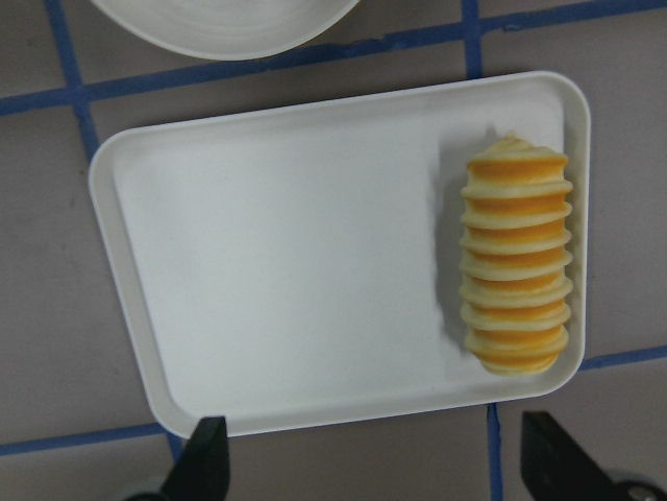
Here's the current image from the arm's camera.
[request] Would the horizontal pixel coordinate of the centre be smaller than that of the bread at [516, 256]?
[reply] Yes
[request] Hit the bread at [516, 256] sideways toward the nearest side edge of the frame. Which way is that, left or right?
[reply] Right
